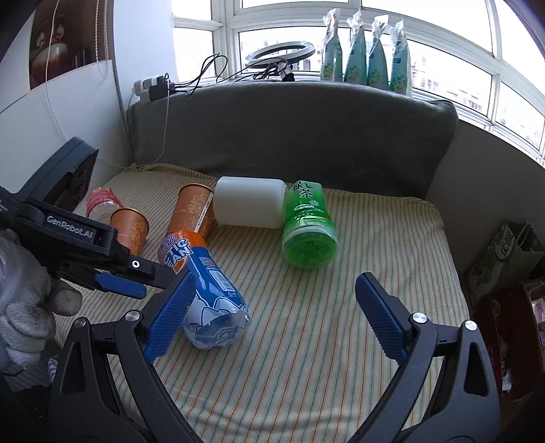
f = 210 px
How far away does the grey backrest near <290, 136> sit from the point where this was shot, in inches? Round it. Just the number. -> 16
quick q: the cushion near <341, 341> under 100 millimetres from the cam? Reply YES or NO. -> NO
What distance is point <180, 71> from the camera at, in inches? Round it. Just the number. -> 30
